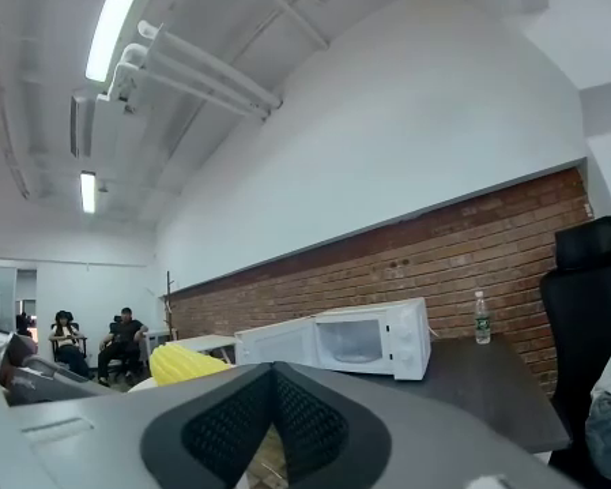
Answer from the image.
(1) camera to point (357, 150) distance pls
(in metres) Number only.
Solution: 1.22
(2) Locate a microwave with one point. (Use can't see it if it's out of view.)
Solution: (353, 339)
